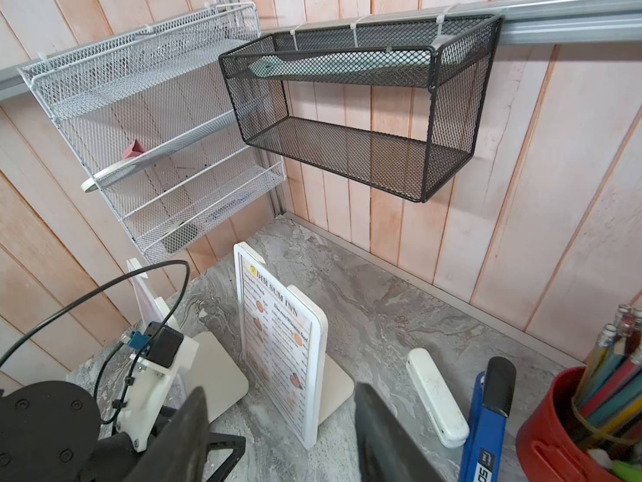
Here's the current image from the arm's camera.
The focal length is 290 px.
Operator: Tell me the distance between the camera and point (x=533, y=399).
A) 208 mm
B) 409 mm
C) 803 mm
D) 106 mm
Robot: B
Operator: How far off is point (x=248, y=237) from whoever took this picture?
A) 413 mm
B) 765 mm
Robot: B
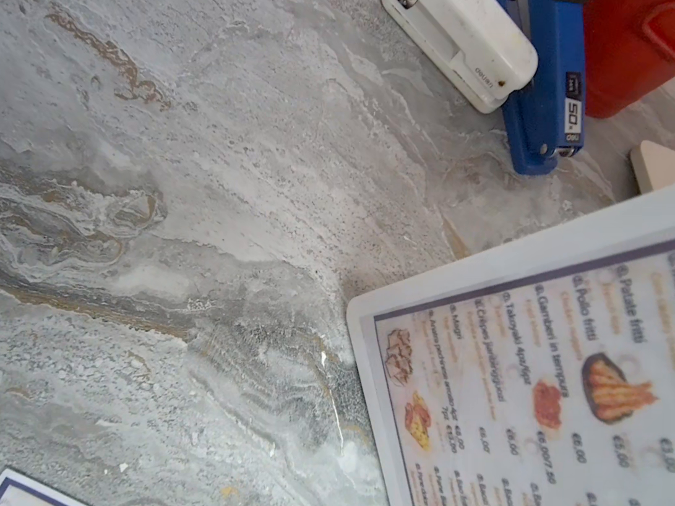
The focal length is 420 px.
Operator: Tell me the distance between the camera and point (x=576, y=79).
A) 75 mm
B) 279 mm
C) 145 mm
Robot: B
Operator: How far off is point (x=518, y=171) from whoever took this picture?
A) 299 mm
B) 175 mm
Robot: A
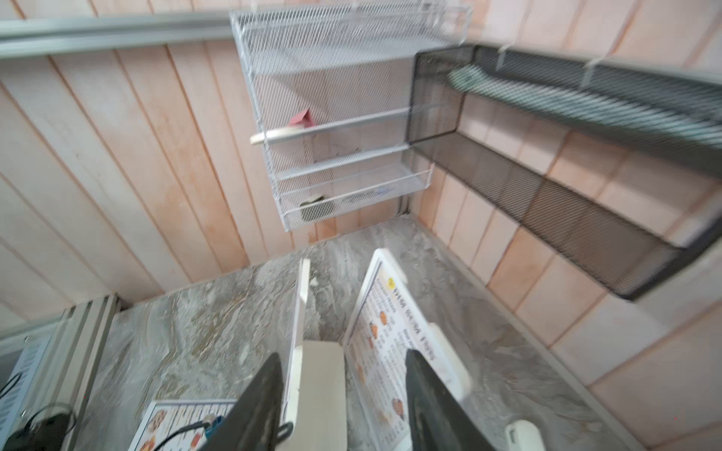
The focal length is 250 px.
Operator: Tell me the distance between the camera and point (x=152, y=85).
A) 230 mm
B) 137 mm
C) 387 mm
D) 81 mm
Robot: C
Operator: How far off is point (x=179, y=24) from whoever took this picture?
A) 240 mm
B) 343 mm
Robot: B
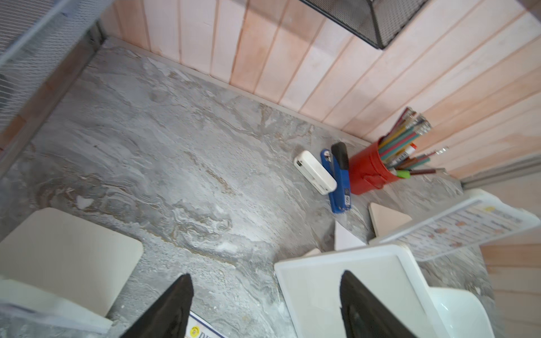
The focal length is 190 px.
Operator: Tell me the distance between the camera and point (x=60, y=92).
A) 322 mm
B) 656 mm
Robot: A
Operator: How far off is point (x=424, y=21) from whoever took this picture?
A) 586 mm
B) 325 mm
Robot: B
